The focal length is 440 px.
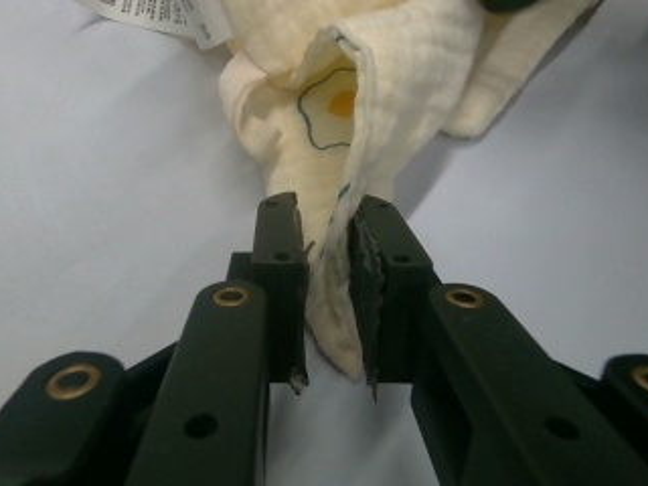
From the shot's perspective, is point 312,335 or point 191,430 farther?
point 312,335

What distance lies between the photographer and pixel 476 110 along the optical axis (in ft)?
0.46

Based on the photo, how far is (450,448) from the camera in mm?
67

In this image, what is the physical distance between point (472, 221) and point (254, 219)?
0.06 metres

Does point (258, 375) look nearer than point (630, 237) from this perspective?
Yes

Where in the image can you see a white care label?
[158, 15]

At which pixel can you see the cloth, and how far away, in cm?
[391,92], 9.9 cm

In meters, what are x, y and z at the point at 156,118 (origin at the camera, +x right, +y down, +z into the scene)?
(-0.053, -0.039, 0.135)

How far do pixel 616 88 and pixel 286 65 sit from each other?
12.1cm

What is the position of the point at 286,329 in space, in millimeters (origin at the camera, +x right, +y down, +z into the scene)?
(-7, 15, 79)

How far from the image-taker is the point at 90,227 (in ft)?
0.37

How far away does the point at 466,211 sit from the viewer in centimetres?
12.9

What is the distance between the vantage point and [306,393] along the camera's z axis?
9.9 cm

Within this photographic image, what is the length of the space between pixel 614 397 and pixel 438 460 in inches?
1.05

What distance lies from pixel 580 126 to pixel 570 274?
5.8 centimetres

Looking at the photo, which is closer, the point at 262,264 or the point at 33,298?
the point at 262,264

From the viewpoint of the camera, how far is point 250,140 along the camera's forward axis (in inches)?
4.45

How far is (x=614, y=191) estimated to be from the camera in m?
0.14

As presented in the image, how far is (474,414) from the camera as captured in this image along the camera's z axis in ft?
0.19
